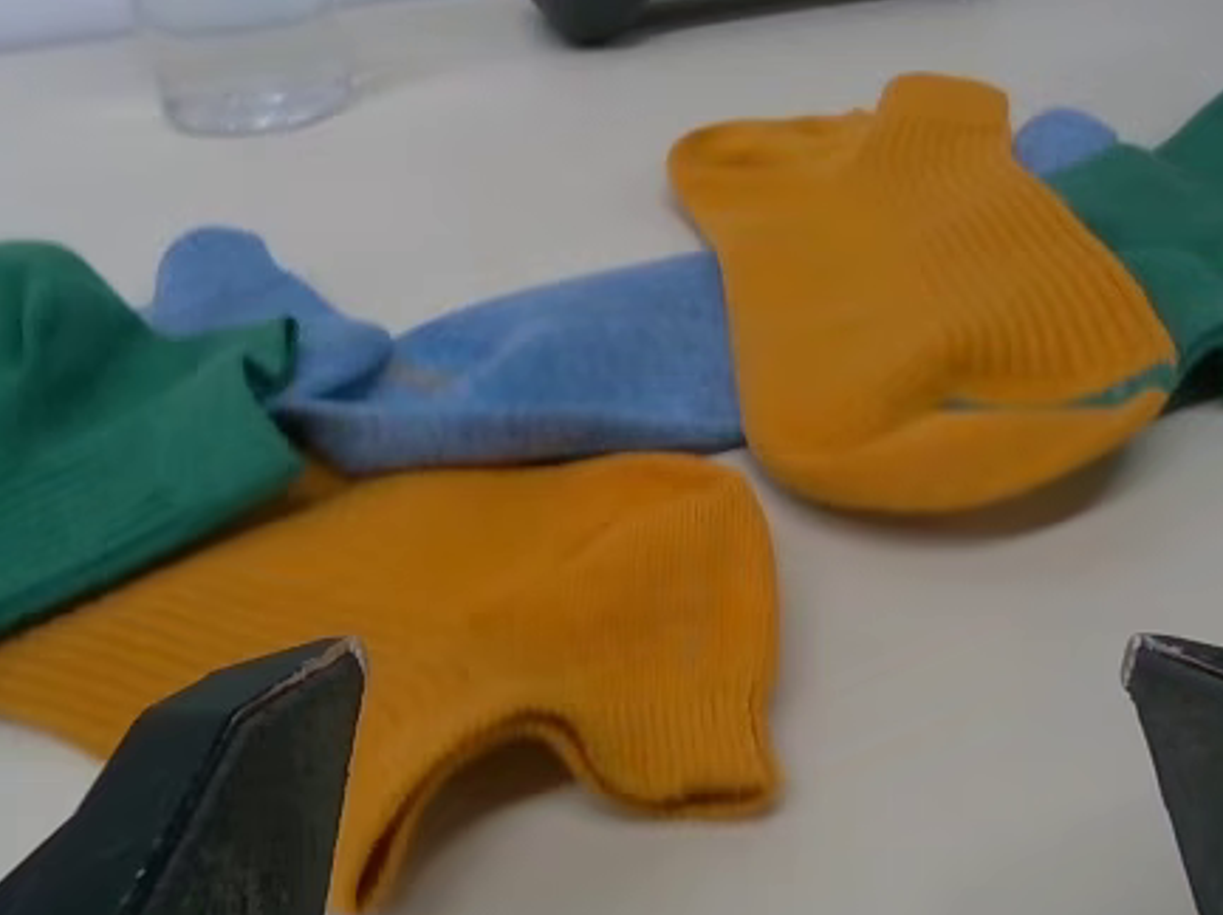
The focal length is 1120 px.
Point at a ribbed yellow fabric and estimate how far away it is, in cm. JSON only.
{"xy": [941, 348], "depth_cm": 21.4}
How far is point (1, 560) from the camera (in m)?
0.18
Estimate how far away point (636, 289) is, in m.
0.25
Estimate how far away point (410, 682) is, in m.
0.16
